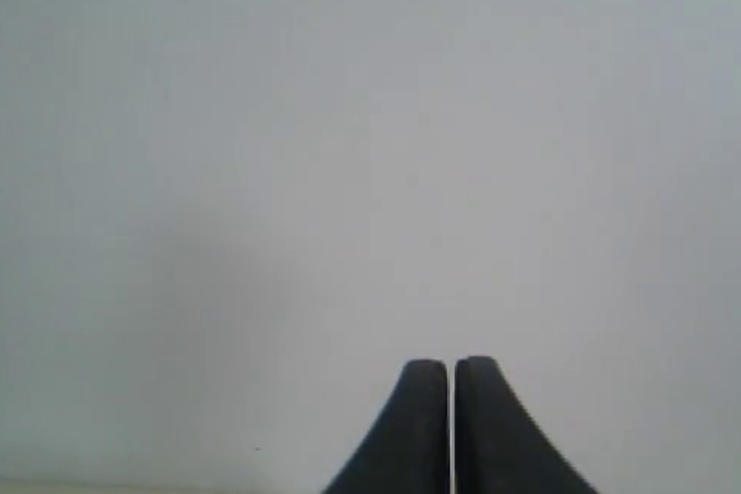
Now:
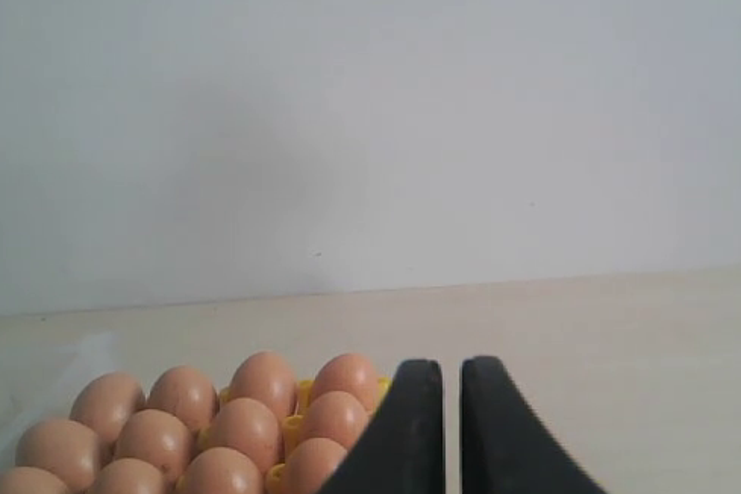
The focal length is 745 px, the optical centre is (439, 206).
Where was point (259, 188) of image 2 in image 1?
[204, 372]
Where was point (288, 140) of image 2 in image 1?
[246, 327]
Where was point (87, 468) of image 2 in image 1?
out of view
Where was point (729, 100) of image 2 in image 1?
[693, 356]
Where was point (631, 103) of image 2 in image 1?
[597, 344]
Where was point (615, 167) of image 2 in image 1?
[575, 405]
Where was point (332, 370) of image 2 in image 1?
out of view
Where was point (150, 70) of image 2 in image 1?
[120, 237]
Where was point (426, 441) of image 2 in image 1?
on the gripper
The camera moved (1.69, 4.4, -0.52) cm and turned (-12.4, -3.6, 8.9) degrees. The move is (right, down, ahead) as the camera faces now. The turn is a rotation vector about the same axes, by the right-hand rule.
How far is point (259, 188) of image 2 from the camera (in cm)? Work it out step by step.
Match in image 1: (204, 372)
Lens distortion: small
Corrected for the turn = (204, 372) rotated by (12.4, 3.6, -8.9) degrees = (275, 236)
Shift in y = 236 - 188 = 48 px
Pixels from centre = 236 - 206 = 30 px
Depth = (focal length · move down - pixels from centre · move ahead) / shift = (745 · 4.4 - 30 · (-0.52)) / 48 = (3278 - (-15.6)) / 48 = 3293.6 / 48 = 68.6 cm
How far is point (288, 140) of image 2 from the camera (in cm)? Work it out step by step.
Match in image 1: (246, 327)
Lens distortion: small
Corrected for the turn = (246, 327) rotated by (12.4, 3.6, -8.9) degrees = (306, 189)
Shift in y = 189 - 140 = 49 px
Pixels from centre = 189 - 206 = -17 px
Depth = (focal length · move down - pixels from centre · move ahead) / shift = (745 · 4.4 - (-17) · (-0.52)) / 49 = (3278 - 8.84) / 49 = 3269.16 / 49 = 66.7 cm
